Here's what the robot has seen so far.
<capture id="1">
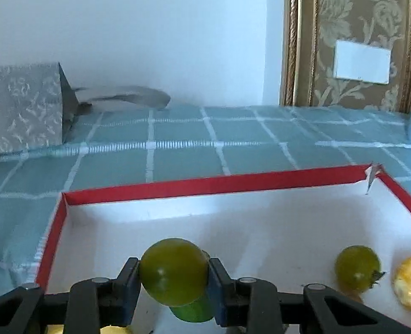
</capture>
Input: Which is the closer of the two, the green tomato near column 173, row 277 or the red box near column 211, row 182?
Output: the green tomato
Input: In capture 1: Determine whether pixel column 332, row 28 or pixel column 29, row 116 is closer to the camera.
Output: pixel column 29, row 116
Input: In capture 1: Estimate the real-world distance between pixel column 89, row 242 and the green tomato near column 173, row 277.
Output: 5.5 inches
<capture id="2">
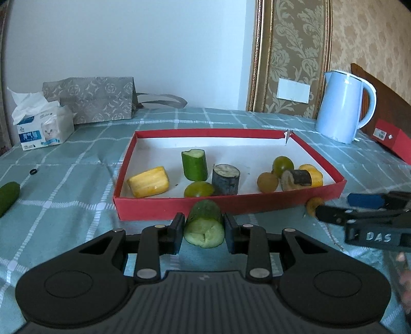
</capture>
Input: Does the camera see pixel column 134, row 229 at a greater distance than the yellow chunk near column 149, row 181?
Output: no
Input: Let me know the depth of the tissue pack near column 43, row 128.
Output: 12.2 inches
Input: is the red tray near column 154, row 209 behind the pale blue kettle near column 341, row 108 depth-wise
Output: no
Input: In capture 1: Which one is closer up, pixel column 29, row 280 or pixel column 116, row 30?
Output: pixel column 29, row 280
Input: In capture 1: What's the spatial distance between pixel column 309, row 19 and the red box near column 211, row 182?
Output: 19.9 inches
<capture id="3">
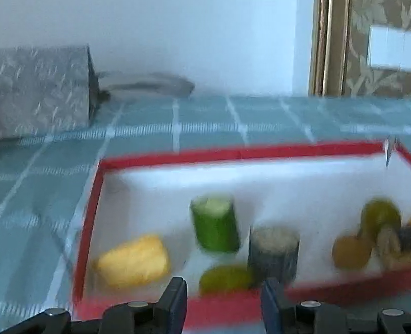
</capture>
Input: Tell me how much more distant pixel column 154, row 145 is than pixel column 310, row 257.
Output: 7.7 inches
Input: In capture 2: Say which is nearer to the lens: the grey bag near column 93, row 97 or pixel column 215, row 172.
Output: pixel column 215, row 172
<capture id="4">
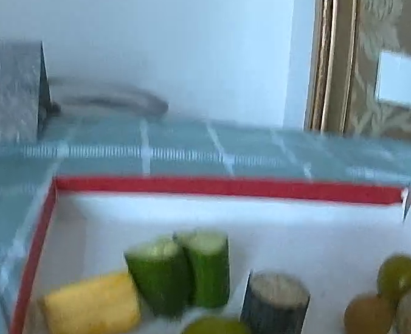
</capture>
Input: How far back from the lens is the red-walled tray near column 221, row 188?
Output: 14.1 inches
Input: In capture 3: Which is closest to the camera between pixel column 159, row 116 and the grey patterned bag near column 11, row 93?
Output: the grey patterned bag near column 11, row 93
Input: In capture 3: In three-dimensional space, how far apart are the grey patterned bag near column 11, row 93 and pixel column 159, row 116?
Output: 8.9 inches
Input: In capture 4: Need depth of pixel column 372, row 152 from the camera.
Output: 25.2 inches
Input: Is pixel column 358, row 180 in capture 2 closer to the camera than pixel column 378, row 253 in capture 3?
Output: no
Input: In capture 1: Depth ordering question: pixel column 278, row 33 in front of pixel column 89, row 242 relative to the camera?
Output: no
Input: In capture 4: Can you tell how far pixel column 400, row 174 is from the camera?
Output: 21.9 inches
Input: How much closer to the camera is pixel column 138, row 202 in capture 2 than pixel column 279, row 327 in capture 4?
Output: 1.4 inches
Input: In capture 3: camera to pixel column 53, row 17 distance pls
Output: 28.3 inches
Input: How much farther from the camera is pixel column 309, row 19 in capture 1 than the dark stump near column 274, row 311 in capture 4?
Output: 15.1 inches
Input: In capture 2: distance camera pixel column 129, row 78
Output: 17.0 inches
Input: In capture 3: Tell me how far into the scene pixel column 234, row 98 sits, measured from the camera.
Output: 25.6 inches
